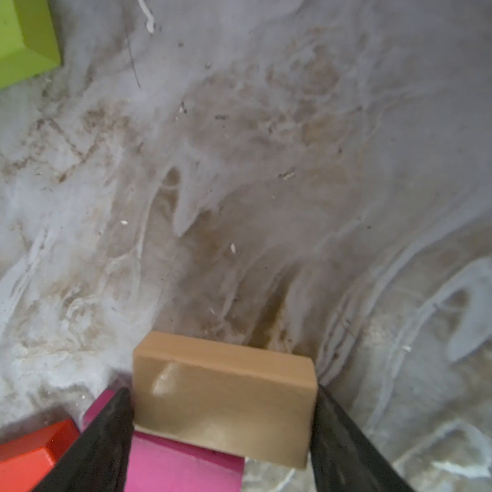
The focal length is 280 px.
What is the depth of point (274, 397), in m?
0.08
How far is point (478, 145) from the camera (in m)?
0.07
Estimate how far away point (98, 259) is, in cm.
10.4
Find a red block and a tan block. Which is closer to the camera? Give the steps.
Red block: at (12, 467), depth: about 11.3 cm
Tan block: at (222, 397), depth: about 8.5 cm
Depths: 8.5 < 11.3
Answer: tan block
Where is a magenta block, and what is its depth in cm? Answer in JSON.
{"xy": [167, 465], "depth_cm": 9.5}
